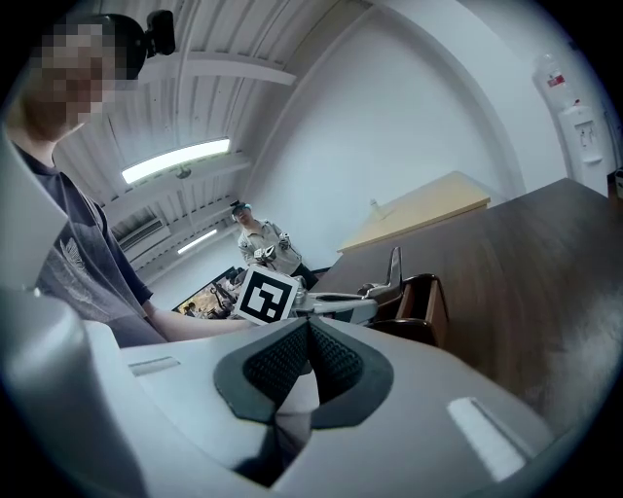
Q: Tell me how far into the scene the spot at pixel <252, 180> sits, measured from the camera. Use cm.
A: 292.2
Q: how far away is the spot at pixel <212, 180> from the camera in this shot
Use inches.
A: 104.9
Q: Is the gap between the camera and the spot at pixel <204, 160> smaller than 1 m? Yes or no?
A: No.
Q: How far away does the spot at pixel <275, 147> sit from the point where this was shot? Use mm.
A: 2080
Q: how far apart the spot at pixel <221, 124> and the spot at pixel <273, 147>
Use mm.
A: 871
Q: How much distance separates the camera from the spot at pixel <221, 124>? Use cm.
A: 156.4
